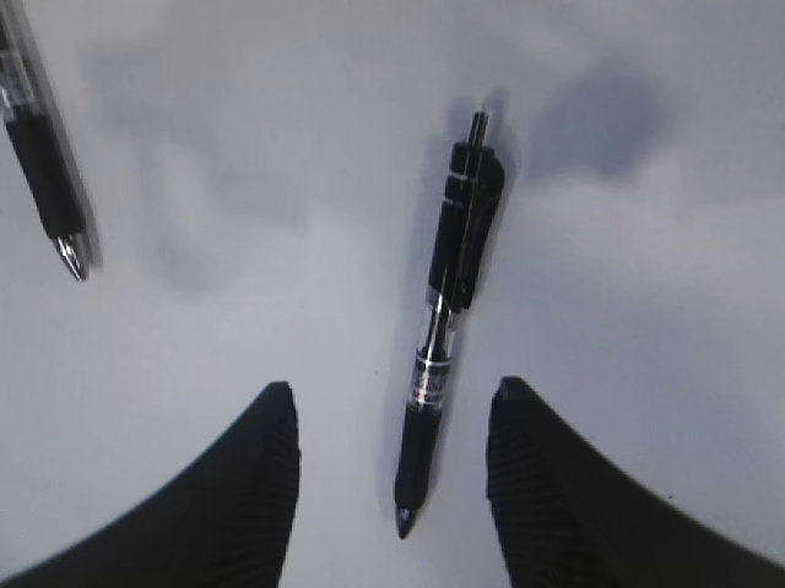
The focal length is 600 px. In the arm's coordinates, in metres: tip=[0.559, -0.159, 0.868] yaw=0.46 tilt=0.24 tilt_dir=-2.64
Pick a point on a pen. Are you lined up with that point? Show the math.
Pen: pixel (475, 180)
Where the gripper would land: (435, 269)
Gap right in the image ~ 0.010 m
Gap up in the image ~ 0.026 m
Image right, in the arm's axes = (cos(yaw), sin(yaw)) = (cos(0.46), sin(0.46)) = (0.896, 0.444)
Image up, in the arm's axes = (-sin(yaw), cos(yaw)) = (-0.444, 0.896)
Move = gap right * image right + gap up * image up = 0.010 * (0.896, 0.444) + 0.026 * (-0.444, 0.896) = (-0.003, 0.028) m
Goal = tip + move = (0.559, -0.159) + (-0.003, 0.028) = (0.556, -0.131) m
Length of the move = sqrt((-0.003)**2 + 0.028**2) = 0.028 m
Lined up (within 0.02 m)? 0.028 >= 0.02, so no
